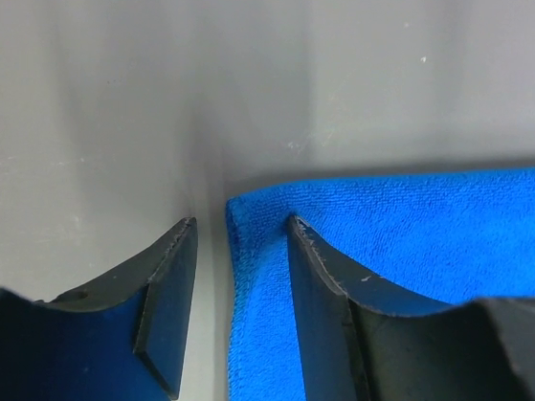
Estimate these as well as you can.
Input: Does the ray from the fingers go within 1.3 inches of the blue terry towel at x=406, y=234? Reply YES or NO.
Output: NO
